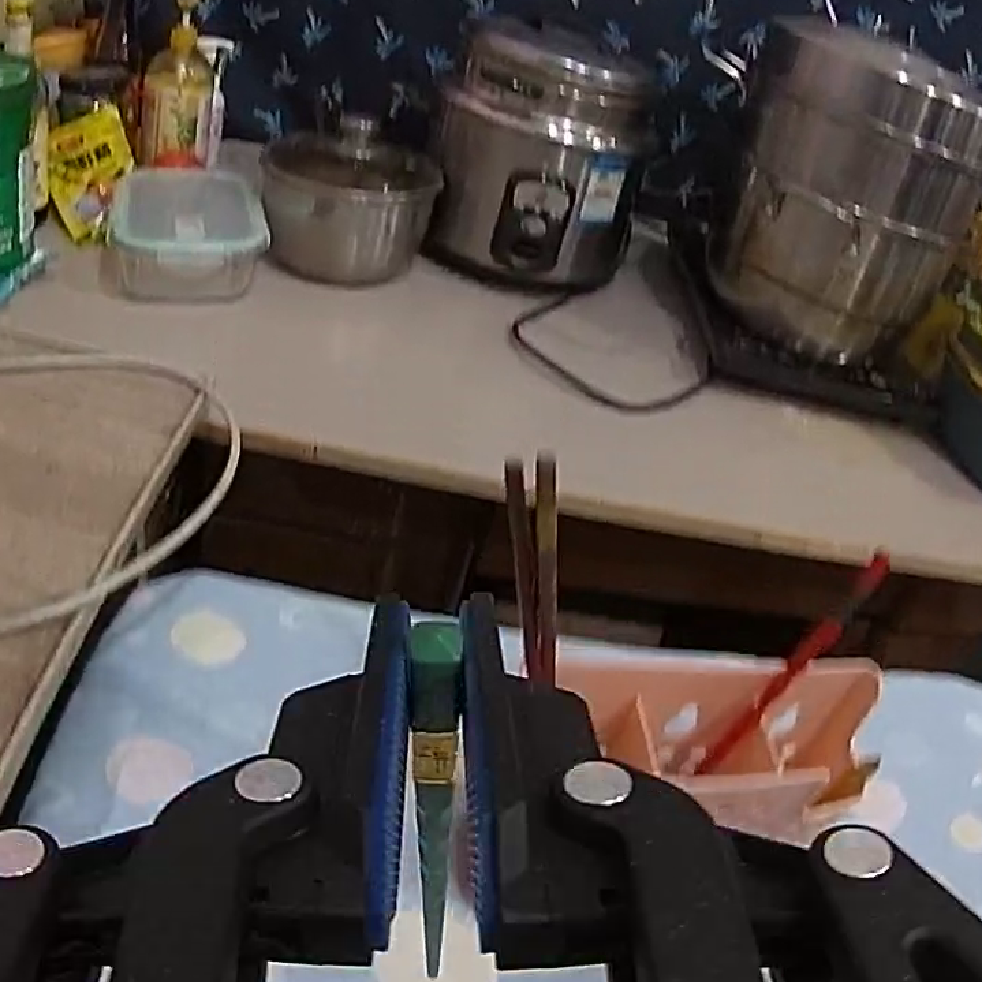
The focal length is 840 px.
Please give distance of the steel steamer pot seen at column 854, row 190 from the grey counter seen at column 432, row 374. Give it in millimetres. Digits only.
435
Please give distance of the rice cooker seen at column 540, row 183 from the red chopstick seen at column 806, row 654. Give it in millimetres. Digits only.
577
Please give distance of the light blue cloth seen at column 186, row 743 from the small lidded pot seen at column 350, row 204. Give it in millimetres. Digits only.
527
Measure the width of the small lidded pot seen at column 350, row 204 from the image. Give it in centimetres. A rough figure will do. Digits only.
17
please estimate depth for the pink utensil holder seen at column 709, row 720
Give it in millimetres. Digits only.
380
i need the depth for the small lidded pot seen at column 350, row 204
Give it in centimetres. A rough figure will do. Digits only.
79
